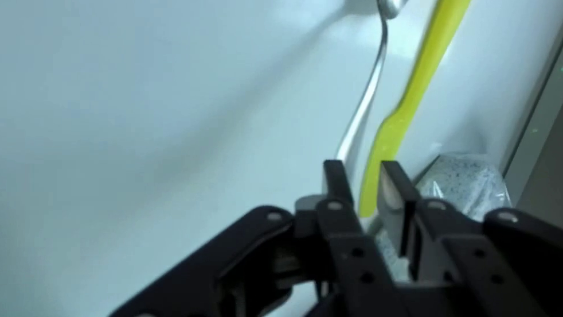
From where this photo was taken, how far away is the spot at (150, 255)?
21.2cm from the camera.
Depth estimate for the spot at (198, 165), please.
Its depth is about 20.7cm.
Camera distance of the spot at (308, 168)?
Its depth is about 25.0cm.
